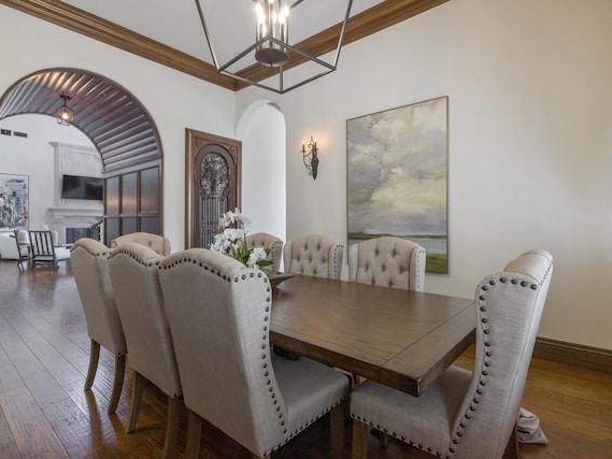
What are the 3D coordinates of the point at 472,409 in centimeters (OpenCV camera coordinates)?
(51, 55, 101)

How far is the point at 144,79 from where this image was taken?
4.00 meters

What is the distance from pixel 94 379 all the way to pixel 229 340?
1863mm

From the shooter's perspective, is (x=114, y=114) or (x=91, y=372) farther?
(x=114, y=114)

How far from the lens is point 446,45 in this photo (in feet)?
9.80

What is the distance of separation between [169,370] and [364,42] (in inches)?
141

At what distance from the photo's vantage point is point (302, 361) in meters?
1.55

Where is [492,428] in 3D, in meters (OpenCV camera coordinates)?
(0.56, 0.60, 0.99)

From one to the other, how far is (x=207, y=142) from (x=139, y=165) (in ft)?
3.55

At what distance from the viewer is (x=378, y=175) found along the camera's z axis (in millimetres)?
3415

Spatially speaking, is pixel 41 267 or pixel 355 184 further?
pixel 41 267

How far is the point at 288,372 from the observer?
1.43 metres

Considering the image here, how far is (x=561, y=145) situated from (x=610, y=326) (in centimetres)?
135

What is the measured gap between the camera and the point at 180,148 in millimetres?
4355

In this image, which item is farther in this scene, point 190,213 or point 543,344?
point 190,213

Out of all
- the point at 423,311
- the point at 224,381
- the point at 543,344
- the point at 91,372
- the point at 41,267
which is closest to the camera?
the point at 224,381

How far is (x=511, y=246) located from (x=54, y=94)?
20.8 ft

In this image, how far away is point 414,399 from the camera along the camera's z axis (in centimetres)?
120

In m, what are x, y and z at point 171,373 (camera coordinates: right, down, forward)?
(-0.59, 0.63, 1.43)

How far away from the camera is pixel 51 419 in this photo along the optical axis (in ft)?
5.92

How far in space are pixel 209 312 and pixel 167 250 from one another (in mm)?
2409

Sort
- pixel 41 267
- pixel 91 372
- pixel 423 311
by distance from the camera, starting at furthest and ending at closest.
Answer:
pixel 41 267 > pixel 91 372 > pixel 423 311

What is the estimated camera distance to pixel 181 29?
365 cm
